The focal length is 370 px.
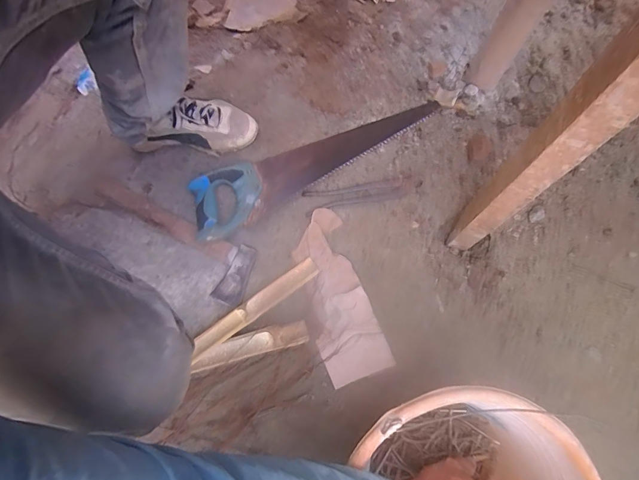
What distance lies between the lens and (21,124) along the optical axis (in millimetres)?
910

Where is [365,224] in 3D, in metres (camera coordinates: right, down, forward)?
(0.083, -0.028, 0.654)

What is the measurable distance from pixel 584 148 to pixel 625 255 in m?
0.438

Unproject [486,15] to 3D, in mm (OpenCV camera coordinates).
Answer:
(387, -518, 844)

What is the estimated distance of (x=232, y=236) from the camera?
0.653 metres

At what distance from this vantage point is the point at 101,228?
0.668 m

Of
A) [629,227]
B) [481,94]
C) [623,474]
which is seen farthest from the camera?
[481,94]

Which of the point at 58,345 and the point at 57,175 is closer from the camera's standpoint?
the point at 58,345

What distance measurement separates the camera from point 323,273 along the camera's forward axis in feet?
2.055

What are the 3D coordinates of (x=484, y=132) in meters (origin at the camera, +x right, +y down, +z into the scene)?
(0.310, -0.201, 0.685)

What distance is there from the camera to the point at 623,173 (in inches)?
27.15

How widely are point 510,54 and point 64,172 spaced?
0.930 metres

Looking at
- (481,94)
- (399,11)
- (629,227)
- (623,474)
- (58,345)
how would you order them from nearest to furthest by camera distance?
(58,345) < (623,474) < (629,227) < (481,94) < (399,11)

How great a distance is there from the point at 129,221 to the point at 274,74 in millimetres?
413

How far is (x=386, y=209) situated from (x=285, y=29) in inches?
20.19

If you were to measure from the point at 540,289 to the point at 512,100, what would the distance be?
42.5 centimetres

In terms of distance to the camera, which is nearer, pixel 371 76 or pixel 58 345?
pixel 58 345

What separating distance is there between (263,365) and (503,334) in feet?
1.317

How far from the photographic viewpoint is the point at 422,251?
0.643 meters

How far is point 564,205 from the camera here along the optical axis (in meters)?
0.669

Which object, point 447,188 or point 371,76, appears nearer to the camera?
point 447,188

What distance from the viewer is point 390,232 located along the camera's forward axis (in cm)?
65.1

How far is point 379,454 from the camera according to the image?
53.4cm
